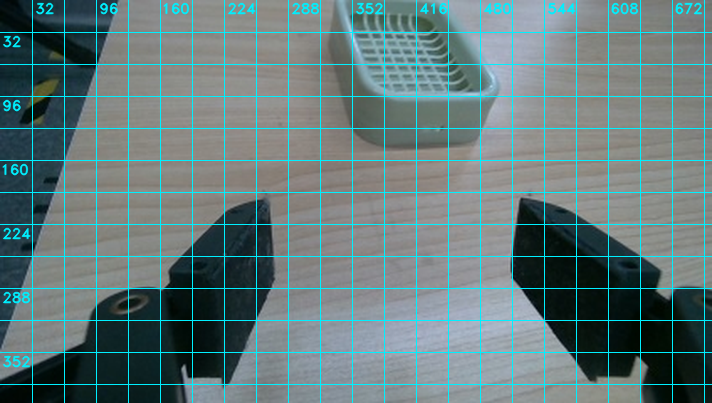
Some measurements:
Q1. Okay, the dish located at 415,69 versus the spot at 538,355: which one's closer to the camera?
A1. The spot at 538,355

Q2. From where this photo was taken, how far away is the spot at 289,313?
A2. 15.0 centimetres

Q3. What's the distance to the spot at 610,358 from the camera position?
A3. 7.0 centimetres

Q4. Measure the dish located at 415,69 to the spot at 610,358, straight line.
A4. 20.9 centimetres

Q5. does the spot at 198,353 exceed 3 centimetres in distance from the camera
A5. Yes

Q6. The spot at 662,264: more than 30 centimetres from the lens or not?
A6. No

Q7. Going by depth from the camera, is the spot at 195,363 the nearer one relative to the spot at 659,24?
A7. Yes

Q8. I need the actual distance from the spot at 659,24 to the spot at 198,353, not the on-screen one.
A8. 51.4 centimetres

